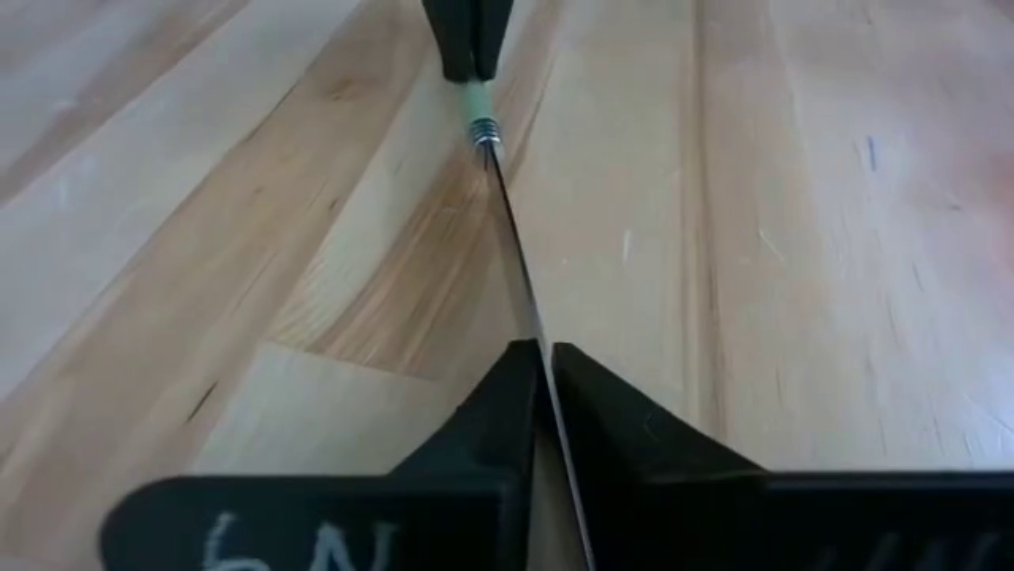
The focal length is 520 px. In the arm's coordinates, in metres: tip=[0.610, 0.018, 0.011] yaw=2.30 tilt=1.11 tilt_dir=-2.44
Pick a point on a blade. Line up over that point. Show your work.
Blade: at (523, 295)
Where the gripper would land: (550, 370)
Error right in the picture ≈ -0.005 m
Error up in the picture ≈ 0.018 m
Picture right, in the arm's axes = (cos(yaw), sin(yaw)) = (cos(2.30), sin(2.30)) = (-0.666, 0.746)
Picture up, in the arm's axes = (-sin(yaw), cos(yaw)) = (-0.746, -0.666)
Move = error right × picture right + error up × picture up = -0.005 × (-0.666, 0.746) + 0.018 × (-0.746, -0.666) = (-0.010, -0.016) m
New position = tip + move = (0.610, 0.018) + (-0.010, -0.016) = (0.600, 0.002) m
Distance to move = √((-0.010)² + (-0.016)²) = 0.019 m
Lined up to begin with (within 0.02 m)? 0.019 < 0.02, so yes
